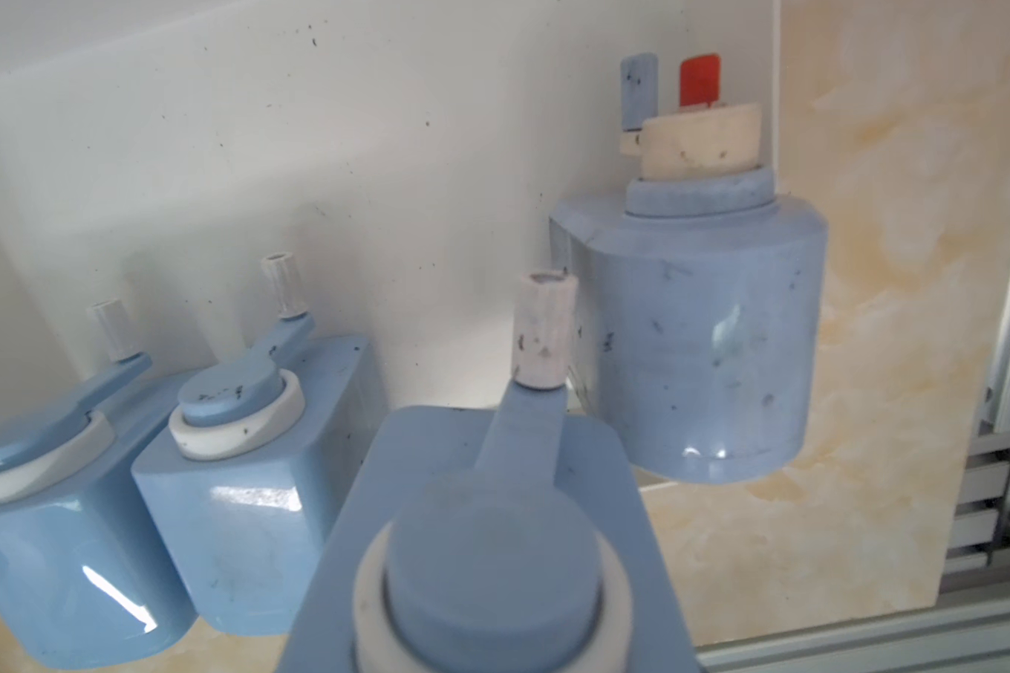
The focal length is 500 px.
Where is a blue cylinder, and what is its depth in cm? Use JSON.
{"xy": [697, 260], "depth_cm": 10.4}
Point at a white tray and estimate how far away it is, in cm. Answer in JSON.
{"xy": [133, 114], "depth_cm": 16.9}
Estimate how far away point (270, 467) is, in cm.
13.0
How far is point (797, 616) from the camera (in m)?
0.271
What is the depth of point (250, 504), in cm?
13.4
